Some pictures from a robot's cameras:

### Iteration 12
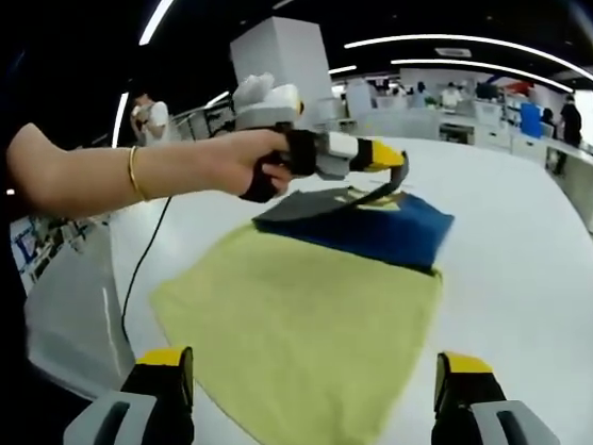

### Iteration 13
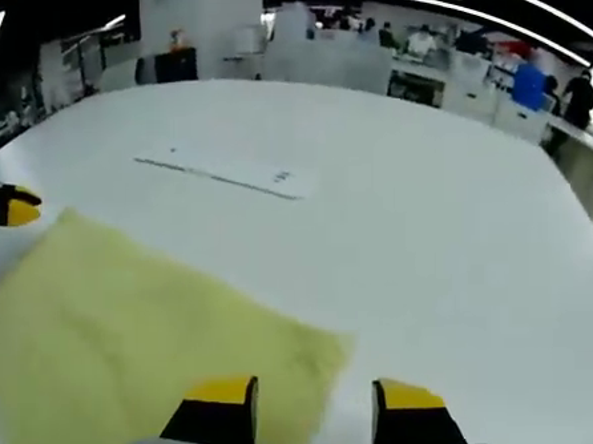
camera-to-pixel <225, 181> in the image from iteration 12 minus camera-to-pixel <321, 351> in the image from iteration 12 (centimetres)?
Pixel <225, 181> in the image from iteration 12 is farther by 2.7 centimeters.
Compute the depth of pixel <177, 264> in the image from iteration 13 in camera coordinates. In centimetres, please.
Close to 21.5 centimeters.
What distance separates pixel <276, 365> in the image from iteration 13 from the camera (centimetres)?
The depth is 14.8 centimeters.
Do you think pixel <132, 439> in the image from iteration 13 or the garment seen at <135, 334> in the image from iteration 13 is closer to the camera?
Pixel <132, 439> in the image from iteration 13, it seems.
